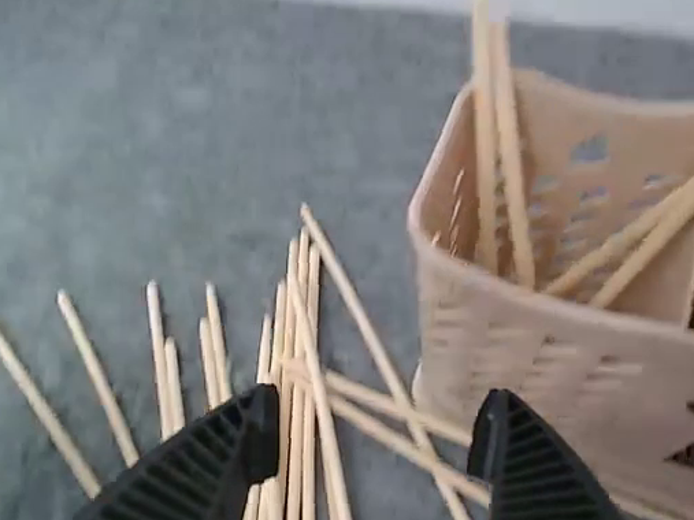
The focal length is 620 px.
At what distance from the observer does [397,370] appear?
306 millimetres

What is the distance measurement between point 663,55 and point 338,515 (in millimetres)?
335

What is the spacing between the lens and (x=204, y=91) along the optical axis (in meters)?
0.413

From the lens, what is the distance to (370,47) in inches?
16.54

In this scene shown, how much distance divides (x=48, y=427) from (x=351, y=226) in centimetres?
18.9

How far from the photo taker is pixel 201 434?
0.108 m

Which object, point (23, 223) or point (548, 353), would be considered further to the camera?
point (23, 223)

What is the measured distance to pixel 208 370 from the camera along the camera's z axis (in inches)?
12.18

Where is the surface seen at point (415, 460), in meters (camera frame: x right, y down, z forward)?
(0.032, 0.092, 0.282)

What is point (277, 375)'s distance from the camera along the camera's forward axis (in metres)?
0.304

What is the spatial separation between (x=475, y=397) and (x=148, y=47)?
0.342m

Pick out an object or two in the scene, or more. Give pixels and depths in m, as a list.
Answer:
- basket (546, 341): 0.173 m
- loose chopsticks (301, 353): 0.309 m

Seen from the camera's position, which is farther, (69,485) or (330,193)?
(330,193)

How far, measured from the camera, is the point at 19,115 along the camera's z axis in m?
0.415

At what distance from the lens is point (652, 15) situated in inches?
16.23

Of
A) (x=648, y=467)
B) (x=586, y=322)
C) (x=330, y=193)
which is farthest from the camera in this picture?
(x=330, y=193)

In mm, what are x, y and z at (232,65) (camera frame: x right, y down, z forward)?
(-78, -132, 423)

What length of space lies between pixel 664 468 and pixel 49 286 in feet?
1.031
